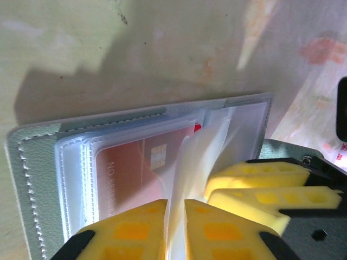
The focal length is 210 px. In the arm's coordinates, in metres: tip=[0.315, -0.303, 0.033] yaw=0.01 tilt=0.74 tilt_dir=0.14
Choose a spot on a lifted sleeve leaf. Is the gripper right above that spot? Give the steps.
Lifted sleeve leaf: at (187, 162)
Going straight down, the gripper lands at: (162, 185)
Offset right in the picture ≈ 0.018 m
Offset up in the picture ≈ 0.005 m
Picture right, in the arm's axes = (cos(yaw), sin(yaw)) = (cos(0.01), sin(0.01)) = (1.000, 0.010)
Picture up, in the arm's axes = (-sin(yaw), cos(yaw)) = (-0.010, 1.000)
Move = offset right * picture right + offset up * picture up = 0.018 * (1.000, 0.010) + 0.005 * (-0.010, 1.000) = (0.018, 0.005) m
Goal = tip + move = (0.315, -0.303) + (0.018, 0.005) = (0.333, -0.298) m
Length of the move = sqrt(0.018^2 + 0.005^2) = 0.019 m
Lined up (within 0.02 m)? 0.019 < 0.02, so yes
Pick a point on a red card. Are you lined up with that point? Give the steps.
Red card: at (135, 167)
Going straight down, the gripper lands at: (162, 185)
Offset right in the picture ≈ -0.014 m
Offset up in the picture ≈ 0.017 m
Picture right, in the arm's axes = (cos(yaw), sin(yaw)) = (cos(0.01), sin(0.01)) = (1.000, 0.010)
Picture up, in the arm's axes = (-sin(yaw), cos(yaw)) = (-0.010, 1.000)
Move = offset right * picture right + offset up * picture up = -0.014 * (1.000, 0.010) + 0.017 * (-0.010, 1.000) = (-0.014, 0.017) m
Goal = tip + move = (0.315, -0.303) + (-0.014, 0.017) = (0.301, -0.286) m
Length of the move = sqrt((-0.014)^2 + 0.017^2) = 0.022 m
Lined up (within 0.02 m)? 0.022 >= 0.02, so no
